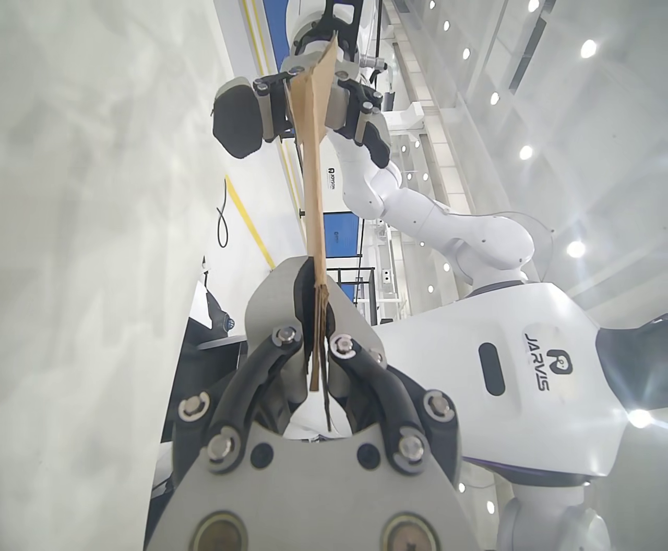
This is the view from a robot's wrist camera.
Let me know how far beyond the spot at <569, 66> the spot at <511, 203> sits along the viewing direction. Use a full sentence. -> From the camera, the spot at <511, 203> is more distant than the spot at <569, 66> by 1.219 m.
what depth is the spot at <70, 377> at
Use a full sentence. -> The z-distance from the camera to the spot at <70, 377> is 0.165 m.
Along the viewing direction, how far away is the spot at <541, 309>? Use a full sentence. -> The estimated depth of the spot at <541, 309> from the camera is 0.345 m.
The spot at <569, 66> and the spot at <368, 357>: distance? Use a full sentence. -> A string stretched from the spot at <569, 66> to the spot at <368, 357> would measure 5.356 m.
